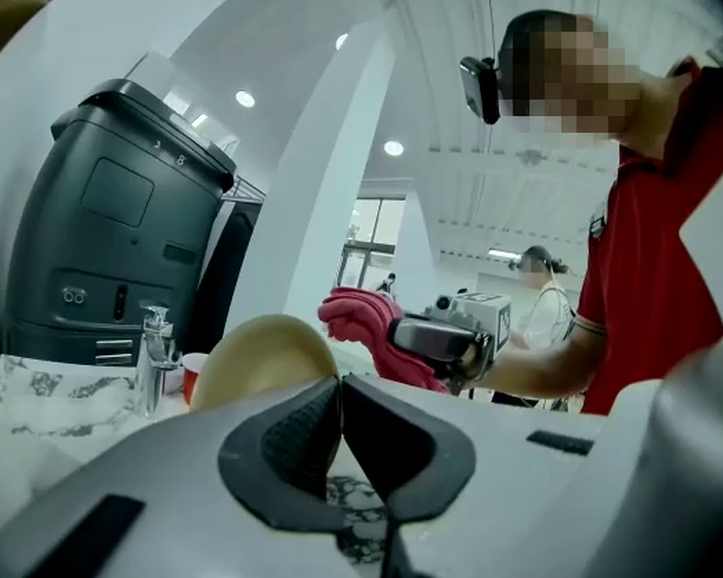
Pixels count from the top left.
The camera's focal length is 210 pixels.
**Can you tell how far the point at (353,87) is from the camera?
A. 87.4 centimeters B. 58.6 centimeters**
B

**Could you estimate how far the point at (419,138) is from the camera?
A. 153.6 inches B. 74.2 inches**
B

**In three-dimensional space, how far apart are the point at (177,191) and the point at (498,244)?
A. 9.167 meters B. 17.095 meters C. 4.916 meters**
C

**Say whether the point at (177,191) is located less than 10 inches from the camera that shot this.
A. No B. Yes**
A

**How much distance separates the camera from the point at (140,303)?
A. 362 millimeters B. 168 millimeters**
A

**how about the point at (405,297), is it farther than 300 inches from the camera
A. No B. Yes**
A

